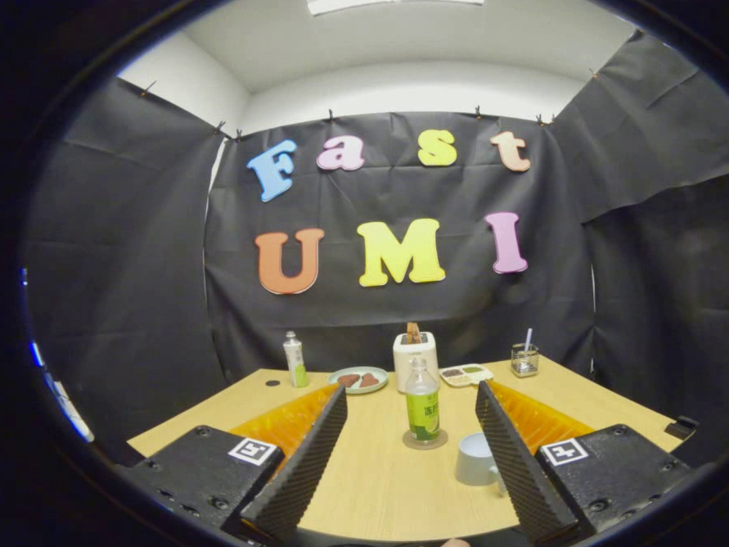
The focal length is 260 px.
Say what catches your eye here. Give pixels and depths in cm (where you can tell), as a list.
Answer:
- pale grey cup (476, 459): 24.3 cm
- straw (528, 338): 70.6 cm
- wooden table (377, 481)
- small bottle (294, 359): 78.1 cm
- white toaster (416, 357)
- clear bottle (422, 408)

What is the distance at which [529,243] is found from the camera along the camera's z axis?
0.948m

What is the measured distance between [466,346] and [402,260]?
1.518 ft

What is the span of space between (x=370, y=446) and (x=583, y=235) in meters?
1.257

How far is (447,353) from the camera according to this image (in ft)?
3.074

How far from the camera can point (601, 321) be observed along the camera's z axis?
788mm

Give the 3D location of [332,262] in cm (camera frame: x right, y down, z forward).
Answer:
(-12.8, -5.0, 104.5)

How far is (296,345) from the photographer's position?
79.3 centimetres

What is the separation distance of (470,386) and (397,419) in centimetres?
27.6

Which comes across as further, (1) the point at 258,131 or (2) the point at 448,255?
(1) the point at 258,131

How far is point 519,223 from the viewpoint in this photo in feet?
3.144

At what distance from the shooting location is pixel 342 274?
1033mm

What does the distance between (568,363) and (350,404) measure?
973 millimetres

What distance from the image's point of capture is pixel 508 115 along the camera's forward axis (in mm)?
1058

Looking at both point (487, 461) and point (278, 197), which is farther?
point (278, 197)

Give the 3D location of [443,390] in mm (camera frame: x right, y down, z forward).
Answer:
(213, 388, 667)

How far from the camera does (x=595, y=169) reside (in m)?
0.716

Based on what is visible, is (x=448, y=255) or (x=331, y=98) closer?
(x=448, y=255)
